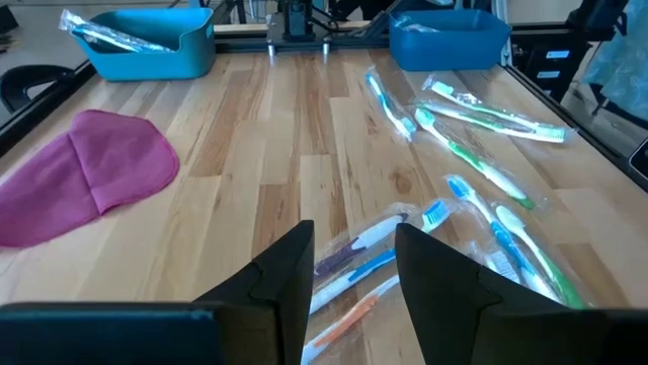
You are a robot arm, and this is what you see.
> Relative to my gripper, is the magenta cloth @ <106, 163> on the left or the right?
The answer is left.
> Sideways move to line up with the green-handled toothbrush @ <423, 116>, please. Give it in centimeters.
Estimate: 11.6 centimeters to the right.
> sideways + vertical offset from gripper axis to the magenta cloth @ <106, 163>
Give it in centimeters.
To line the gripper up with the magenta cloth @ <106, 163> in its own frame, it should move 26.1 centimeters to the left and 4.8 centimeters down.
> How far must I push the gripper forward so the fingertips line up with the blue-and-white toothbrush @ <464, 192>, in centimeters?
About 20.6 centimeters.
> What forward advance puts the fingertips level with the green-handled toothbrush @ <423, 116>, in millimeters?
Roughly 335 millimeters ahead of the tips.
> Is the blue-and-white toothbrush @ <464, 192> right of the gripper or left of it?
Pretty sure it's right.
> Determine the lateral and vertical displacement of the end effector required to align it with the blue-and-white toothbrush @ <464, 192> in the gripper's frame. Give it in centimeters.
The gripper should go 12.6 centimeters to the right and 6.2 centimeters down.
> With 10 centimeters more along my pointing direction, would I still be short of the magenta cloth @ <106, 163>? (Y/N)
Y
